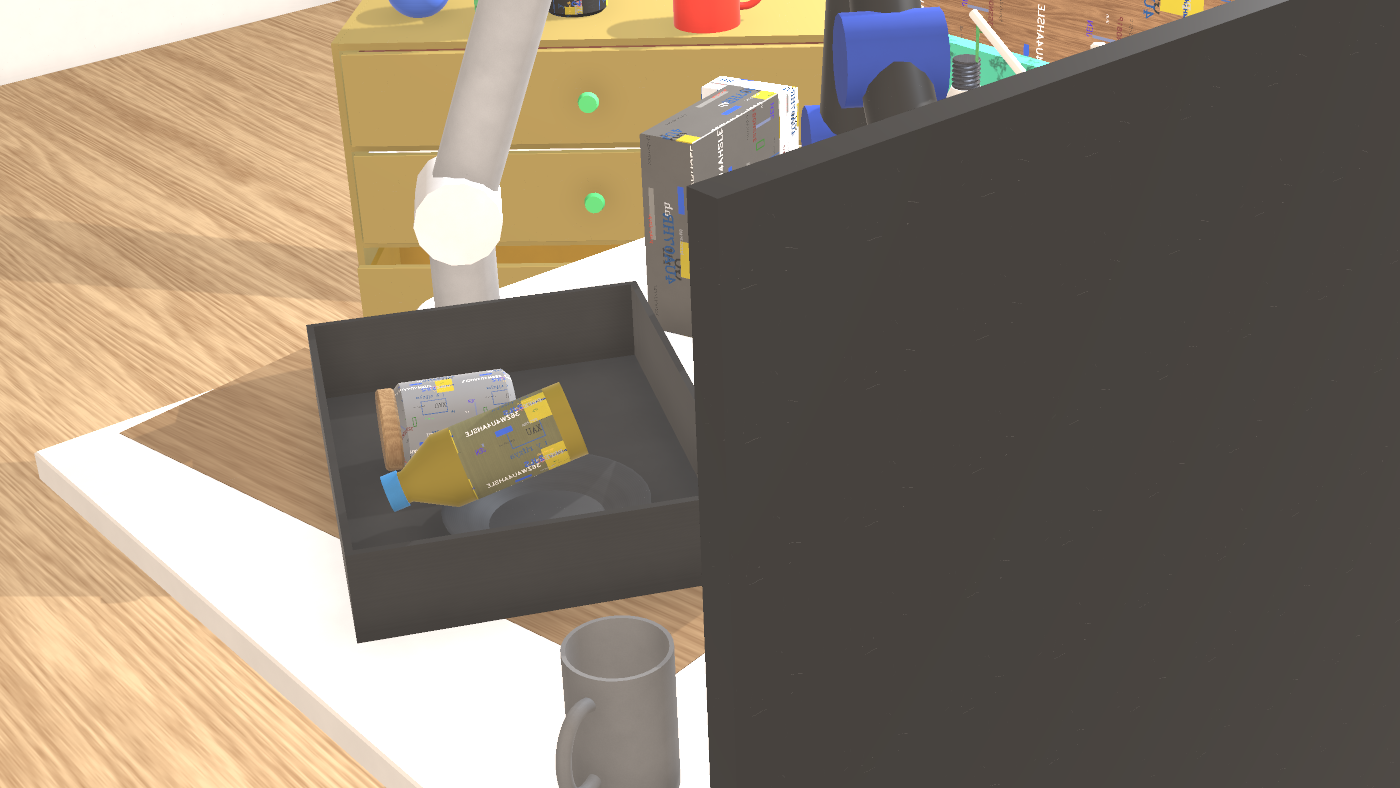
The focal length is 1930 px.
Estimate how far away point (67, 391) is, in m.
3.23
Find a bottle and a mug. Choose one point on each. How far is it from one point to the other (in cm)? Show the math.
Bottle: pixel (489, 452), depth ~ 149.6 cm
Mug: pixel (618, 712), depth ~ 118.6 cm
Gap across the image ~ 18.8 cm
Depth gap = 149.6 - 118.6 = 31.0 cm
Total distance = sqrt(gap across the image**2 + depth gap**2) = sqrt(18.8**2 + 31.0**2) = 36.3 cm
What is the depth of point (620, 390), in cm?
173.8
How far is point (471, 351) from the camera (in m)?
1.76
